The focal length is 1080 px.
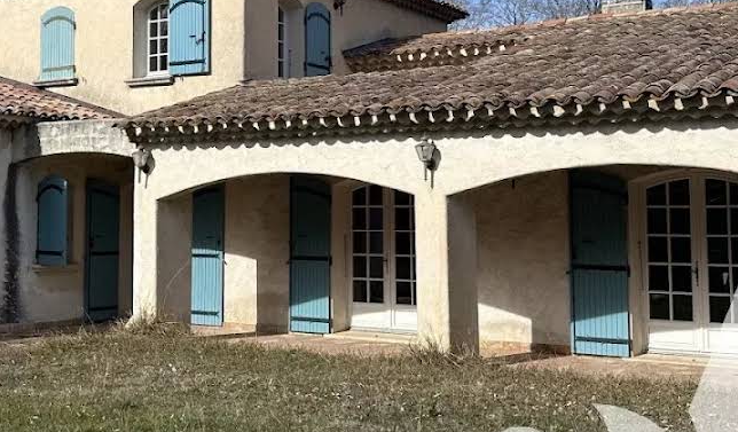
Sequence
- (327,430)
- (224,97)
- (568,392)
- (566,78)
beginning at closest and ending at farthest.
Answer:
(327,430) → (568,392) → (566,78) → (224,97)

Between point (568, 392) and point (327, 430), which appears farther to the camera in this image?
point (568, 392)

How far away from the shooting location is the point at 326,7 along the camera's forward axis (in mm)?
16912

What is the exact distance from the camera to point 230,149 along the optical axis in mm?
12531

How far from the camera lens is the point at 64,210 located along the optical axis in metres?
14.0

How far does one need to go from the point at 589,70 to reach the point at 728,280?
2.61 m

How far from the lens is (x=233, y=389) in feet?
30.5

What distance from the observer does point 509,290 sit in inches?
497

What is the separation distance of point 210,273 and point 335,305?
5.43ft

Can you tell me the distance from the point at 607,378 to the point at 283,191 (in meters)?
5.22

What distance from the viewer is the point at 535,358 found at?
38.6ft

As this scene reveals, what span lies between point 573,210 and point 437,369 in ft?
8.62

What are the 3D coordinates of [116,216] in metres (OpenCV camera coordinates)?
(-3.60, 0.01, 15.13)

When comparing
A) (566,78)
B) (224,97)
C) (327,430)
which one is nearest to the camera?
(327,430)

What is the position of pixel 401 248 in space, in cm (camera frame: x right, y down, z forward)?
(38, 39, 1358)

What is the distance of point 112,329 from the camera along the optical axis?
13.0 m

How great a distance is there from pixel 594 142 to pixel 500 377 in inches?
92.6

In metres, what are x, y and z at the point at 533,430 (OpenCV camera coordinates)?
(1.11, 1.46, 7.80)

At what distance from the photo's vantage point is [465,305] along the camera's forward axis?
1160cm

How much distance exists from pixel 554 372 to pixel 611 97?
2588mm

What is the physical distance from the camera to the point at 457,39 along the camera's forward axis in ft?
54.6

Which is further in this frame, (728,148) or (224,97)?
(224,97)

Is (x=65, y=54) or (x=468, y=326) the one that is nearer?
(x=468, y=326)
